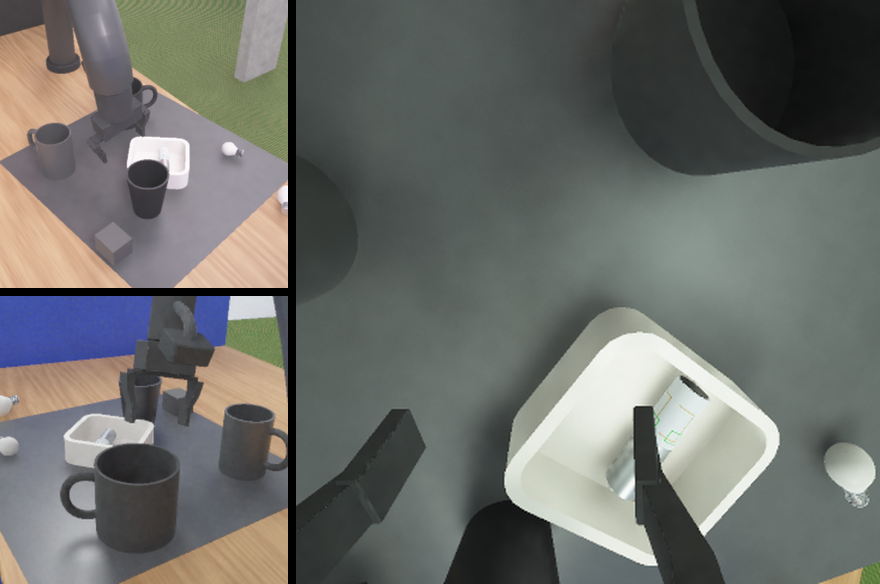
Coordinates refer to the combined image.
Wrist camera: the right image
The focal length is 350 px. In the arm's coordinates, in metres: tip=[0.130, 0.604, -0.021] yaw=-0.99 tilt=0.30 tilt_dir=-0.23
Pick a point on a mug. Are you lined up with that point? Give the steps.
Mug: at (791, 76)
Where the gripper would land: (531, 360)
Offset right in the picture ≈ 0.134 m
Offset up in the picture ≈ 0.132 m
Picture right, in the arm's axes = (cos(yaw), sin(yaw)) = (cos(-0.99), sin(-0.99)) = (0.549, -0.836)
Picture up, in the arm's axes = (-sin(yaw), cos(yaw)) = (0.836, 0.549)
Move = offset right * picture right + offset up * picture up = 0.134 * (0.549, -0.836) + 0.132 * (0.836, 0.549) = (0.184, -0.040) m
New position = tip + move = (0.130, 0.604) + (0.184, -0.040) = (0.314, 0.564) m
Distance to move = sqrt(0.184^2 + (-0.040)^2) = 0.188 m
Lined up (within 0.02 m)? 0.188 >= 0.02, so no
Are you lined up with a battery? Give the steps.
Battery: at (668, 427)
Where the gripper would land: (531, 360)
Offset right in the picture ≈ 0.066 m
Offset up in the picture ≈ -0.036 m
Picture right, in the arm's axes = (cos(yaw), sin(yaw)) = (cos(-0.99), sin(-0.99)) = (0.549, -0.836)
Picture up, in the arm's axes = (-sin(yaw), cos(yaw)) = (0.836, 0.549)
Move = offset right * picture right + offset up * picture up = 0.066 * (0.549, -0.836) + (-0.036) * (0.836, 0.549) = (0.006, -0.075) m
New position = tip + move = (0.130, 0.604) + (0.006, -0.075) = (0.136, 0.529) m
Distance to move = sqrt(0.006^2 + (-0.075)^2) = 0.075 m
Lined up (within 0.02 m)? 0.075 >= 0.02, so no
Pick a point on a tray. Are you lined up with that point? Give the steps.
Tray: at (606, 429)
Where the gripper would land: (531, 360)
Offset right in the picture ≈ 0.036 m
Offset up in the picture ≈ -0.047 m
Picture right, in the arm's axes = (cos(yaw), sin(yaw)) = (cos(-0.99), sin(-0.99)) = (0.549, -0.836)
Picture up, in the arm's axes = (-sin(yaw), cos(yaw)) = (0.836, 0.549)
Move = offset right * picture right + offset up * picture up = 0.036 * (0.549, -0.836) + (-0.047) * (0.836, 0.549) = (-0.020, -0.056) m
New position = tip + move = (0.130, 0.604) + (-0.020, -0.056) = (0.110, 0.548) m
Distance to move = sqrt((-0.020)^2 + (-0.056)^2) = 0.059 m
Lined up (within 0.02 m)? 0.059 >= 0.02, so no
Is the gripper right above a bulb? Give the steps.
Bulb: at (850, 472)
Where the gripper would land: (531, 360)
Offset right in the picture ≈ 0.183 m
Offset up in the picture ≈ -0.089 m
Picture right, in the arm's axes = (cos(yaw), sin(yaw)) = (cos(-0.99), sin(-0.99)) = (0.549, -0.836)
Picture up, in the arm's axes = (-sin(yaw), cos(yaw)) = (0.836, 0.549)
Move = offset right * picture right + offset up * picture up = 0.183 * (0.549, -0.836) + (-0.089) * (0.836, 0.549) = (0.026, -0.202) m
New position = tip + move = (0.130, 0.604) + (0.026, -0.202) = (0.156, 0.402) m
Distance to move = sqrt(0.026^2 + (-0.202)^2) = 0.204 m
Lined up (within 0.02 m)? 0.204 >= 0.02, so no
